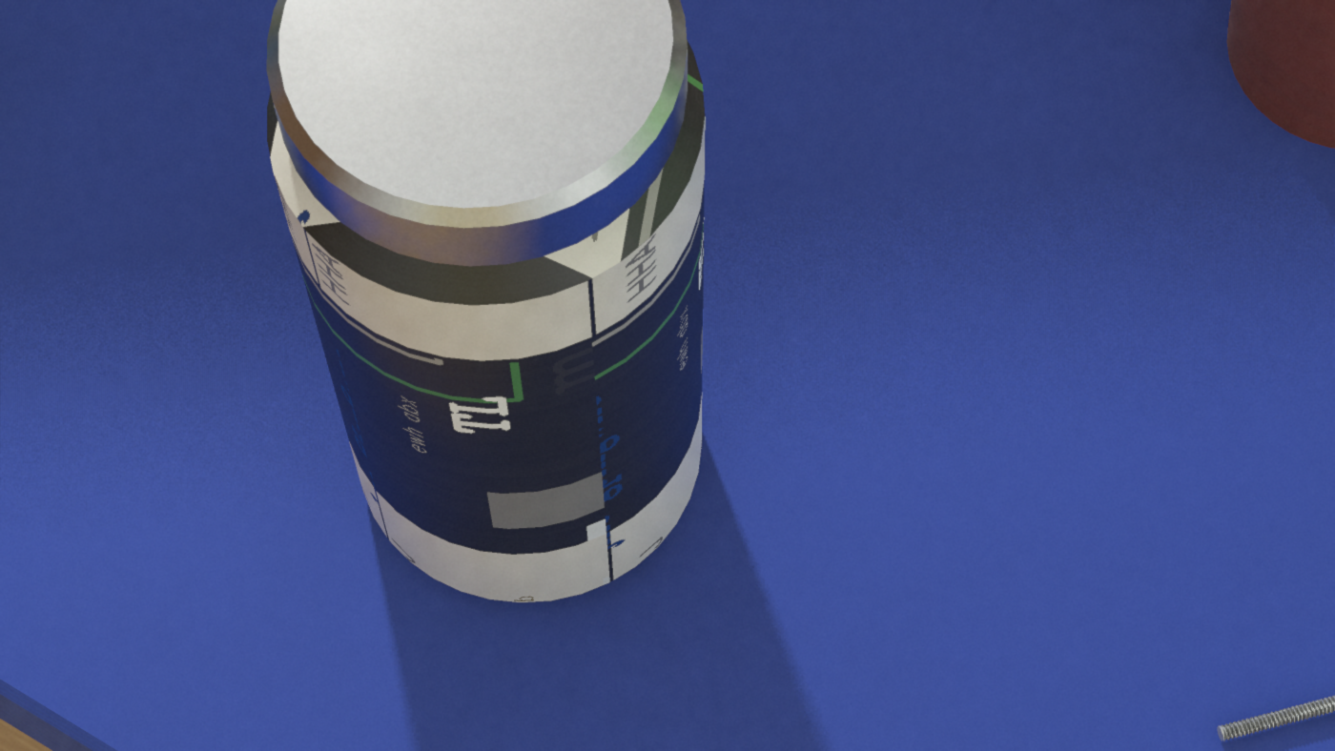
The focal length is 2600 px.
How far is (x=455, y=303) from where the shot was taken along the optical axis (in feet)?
1.22

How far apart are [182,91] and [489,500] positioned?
0.472 feet

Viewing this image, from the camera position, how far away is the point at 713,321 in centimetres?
51.0

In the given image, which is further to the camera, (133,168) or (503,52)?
(133,168)

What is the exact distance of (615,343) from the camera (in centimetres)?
39.6

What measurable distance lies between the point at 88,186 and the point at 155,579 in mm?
88

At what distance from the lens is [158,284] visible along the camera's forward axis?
51.4cm

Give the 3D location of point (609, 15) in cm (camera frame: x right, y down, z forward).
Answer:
(-0.8, -5.1, 37.0)

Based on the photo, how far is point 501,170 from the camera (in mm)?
359

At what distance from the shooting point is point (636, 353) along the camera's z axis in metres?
0.41

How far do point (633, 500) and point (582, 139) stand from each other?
0.11m

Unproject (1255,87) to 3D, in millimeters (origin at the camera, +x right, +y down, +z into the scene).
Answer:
(119, -58, 525)

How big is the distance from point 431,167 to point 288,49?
1.13 inches

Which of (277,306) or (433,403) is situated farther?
(277,306)

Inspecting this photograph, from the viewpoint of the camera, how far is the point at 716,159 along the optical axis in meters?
0.53

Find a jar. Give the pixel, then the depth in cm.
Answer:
(503,272), 37.0 cm

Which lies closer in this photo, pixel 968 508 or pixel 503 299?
pixel 503 299

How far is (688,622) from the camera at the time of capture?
1.581 feet
